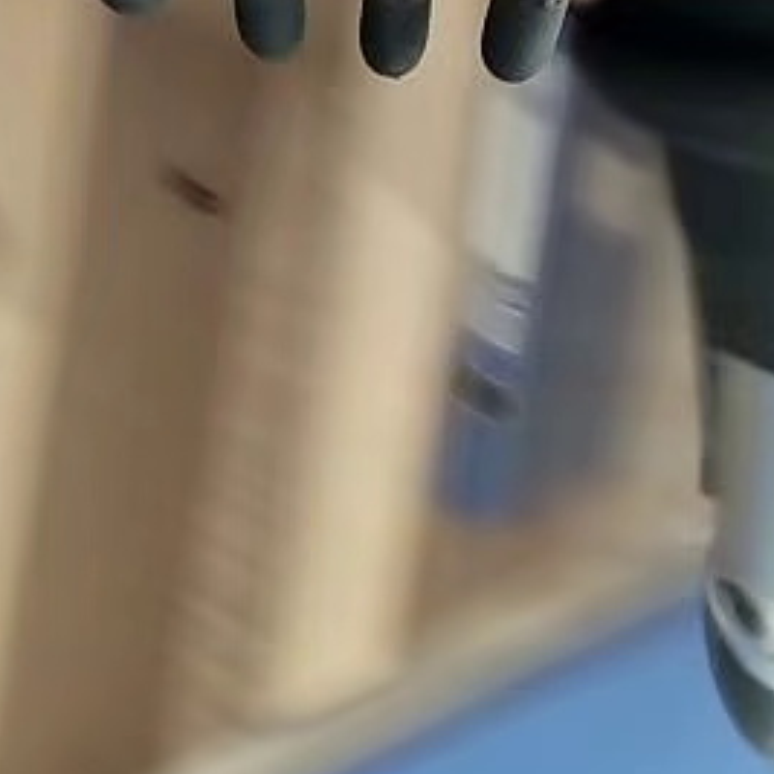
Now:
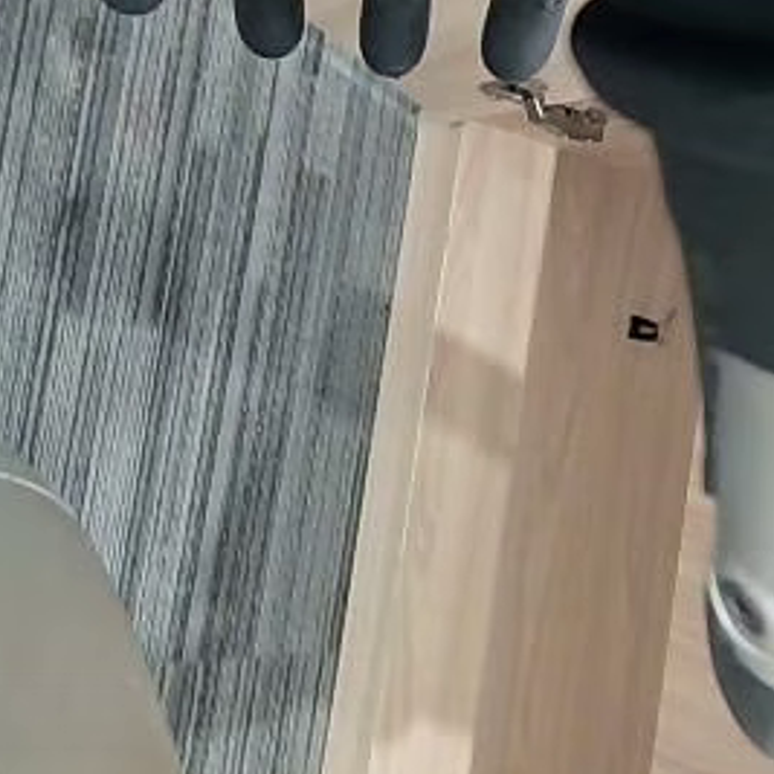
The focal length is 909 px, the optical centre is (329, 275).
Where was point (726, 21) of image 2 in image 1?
on the gripper
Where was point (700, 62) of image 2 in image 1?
on the gripper
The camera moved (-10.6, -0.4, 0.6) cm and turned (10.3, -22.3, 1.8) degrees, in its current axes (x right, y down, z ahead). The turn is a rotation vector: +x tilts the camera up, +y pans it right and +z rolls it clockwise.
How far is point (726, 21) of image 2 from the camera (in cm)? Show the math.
Same point in image 1: it moves with the camera, so can't triangulate
Depth by eye: about 5.9 cm
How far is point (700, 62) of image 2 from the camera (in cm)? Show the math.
Same point in image 1: it moves with the camera, so can't triangulate
Depth by eye: about 6.0 cm
